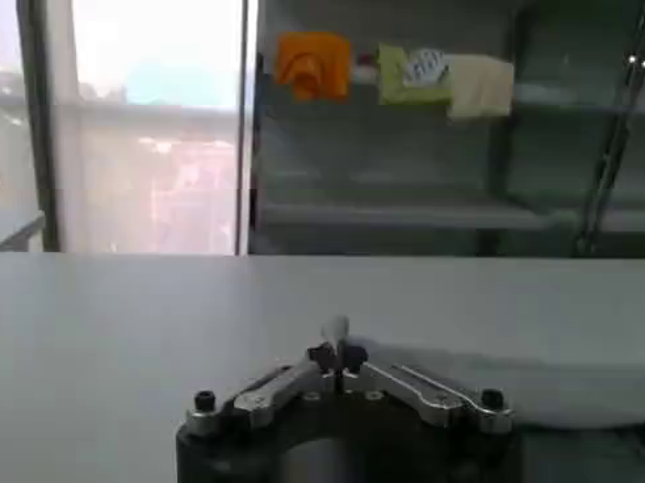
Tell me the distance from the viewpoint to pixel x=418, y=26. (in mm) No need to be exact.
1466
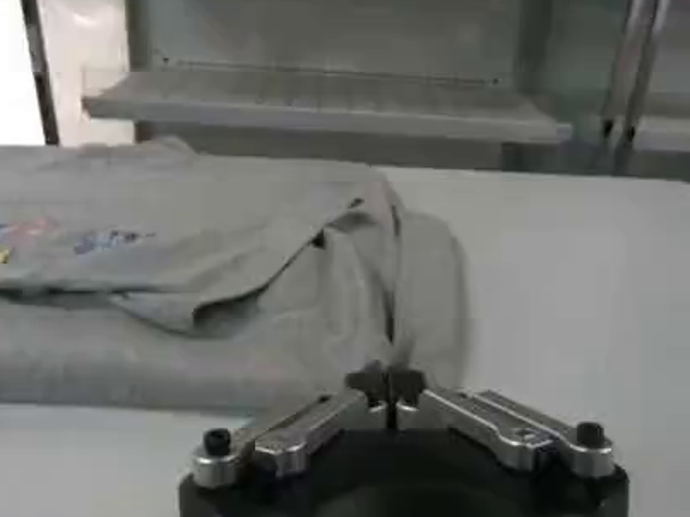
Tell me the distance from the viewpoint to pixel x=687, y=113. (in mm) No need to be exact.
1240
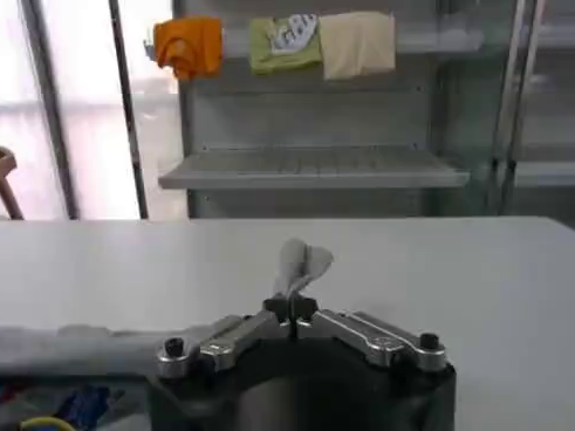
Tell me the distance from the viewpoint to pixel x=64, y=404. (in mm) No need to be exact.
251
